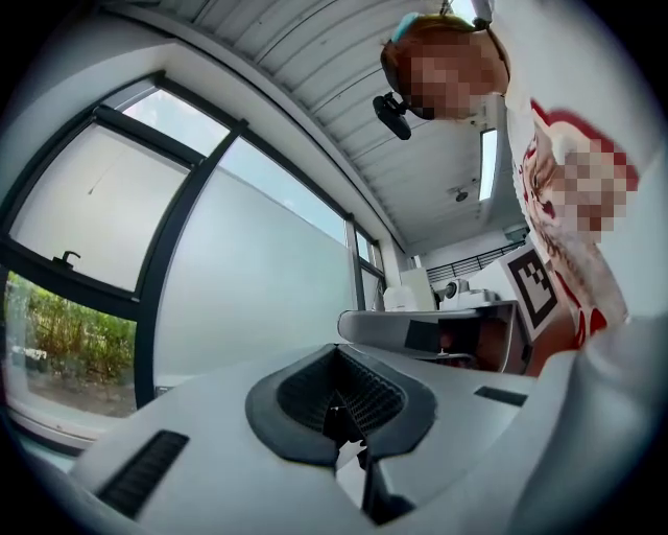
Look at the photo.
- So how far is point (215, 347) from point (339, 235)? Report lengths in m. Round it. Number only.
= 1.7
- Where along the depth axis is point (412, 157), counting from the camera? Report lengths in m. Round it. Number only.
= 1.8
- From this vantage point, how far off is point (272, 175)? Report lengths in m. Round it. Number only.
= 1.3
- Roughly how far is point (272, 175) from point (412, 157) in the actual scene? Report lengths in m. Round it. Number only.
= 1.8
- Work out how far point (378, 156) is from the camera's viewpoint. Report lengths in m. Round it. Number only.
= 1.8
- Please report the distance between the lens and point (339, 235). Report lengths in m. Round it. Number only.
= 2.0
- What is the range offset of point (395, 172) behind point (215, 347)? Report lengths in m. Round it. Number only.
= 1.4
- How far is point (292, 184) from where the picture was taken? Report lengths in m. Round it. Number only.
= 1.5
